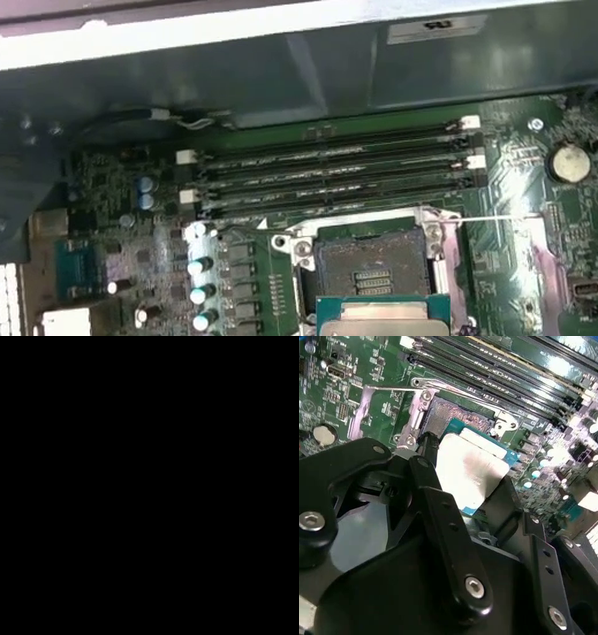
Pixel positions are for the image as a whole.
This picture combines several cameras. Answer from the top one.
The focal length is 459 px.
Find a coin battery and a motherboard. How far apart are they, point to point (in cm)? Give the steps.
Coin battery: pixel (568, 164), depth ≈ 24.5 cm
Motherboard: pixel (140, 240), depth ≈ 24.9 cm
Difference in the image plane ≈ 23.7 cm
Depth difference = 24.9 - 24.5 = 0.4 cm
Total distance = sqrt(difference in the image plane^2 + depth difference^2) = sqrt(23.7^2 + 0.4^2) = 23.7 cm
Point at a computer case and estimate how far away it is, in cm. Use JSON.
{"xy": [335, 22], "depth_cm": 10.2}
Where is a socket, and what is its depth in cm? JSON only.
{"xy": [365, 270], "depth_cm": 24.5}
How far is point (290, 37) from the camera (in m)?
0.106
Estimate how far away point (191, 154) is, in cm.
23.7
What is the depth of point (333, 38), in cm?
13.5
